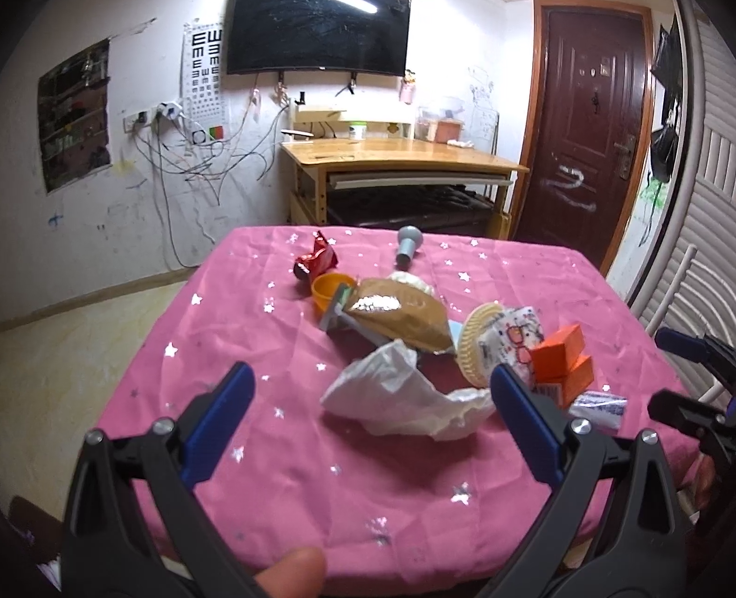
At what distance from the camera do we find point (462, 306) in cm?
27.7

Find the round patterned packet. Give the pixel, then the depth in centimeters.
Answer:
(503, 335), 18.6 centimeters

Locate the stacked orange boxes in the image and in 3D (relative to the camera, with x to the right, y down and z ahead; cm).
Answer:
[563,363], at (13.2, 4.5, 15.9)

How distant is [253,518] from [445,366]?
0.561 ft

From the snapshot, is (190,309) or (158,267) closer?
(190,309)

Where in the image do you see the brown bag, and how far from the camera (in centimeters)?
(405, 316), 18.1 centimeters

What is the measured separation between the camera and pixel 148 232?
4.101 feet

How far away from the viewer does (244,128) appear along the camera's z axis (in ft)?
3.873

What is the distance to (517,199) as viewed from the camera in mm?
1803

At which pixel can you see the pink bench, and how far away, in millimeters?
(283, 461), 146 millimeters

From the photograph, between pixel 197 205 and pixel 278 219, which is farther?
pixel 278 219

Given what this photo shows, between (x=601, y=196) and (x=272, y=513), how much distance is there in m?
1.952

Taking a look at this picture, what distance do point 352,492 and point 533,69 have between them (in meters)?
2.265

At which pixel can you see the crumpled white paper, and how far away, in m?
(405,398), 0.141 m

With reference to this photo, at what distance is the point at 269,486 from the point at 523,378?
175 millimetres

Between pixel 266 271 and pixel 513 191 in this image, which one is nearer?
pixel 266 271

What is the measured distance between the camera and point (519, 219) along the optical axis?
1.899 meters

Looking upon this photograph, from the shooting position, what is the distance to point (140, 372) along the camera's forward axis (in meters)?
0.178

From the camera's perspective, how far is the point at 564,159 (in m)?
1.382

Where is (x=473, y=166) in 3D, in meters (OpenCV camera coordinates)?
(0.449, -0.561, 1.071)

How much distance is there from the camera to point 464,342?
0.606ft

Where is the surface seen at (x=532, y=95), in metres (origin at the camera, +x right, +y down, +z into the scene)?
(1.109, -1.358, 1.329)
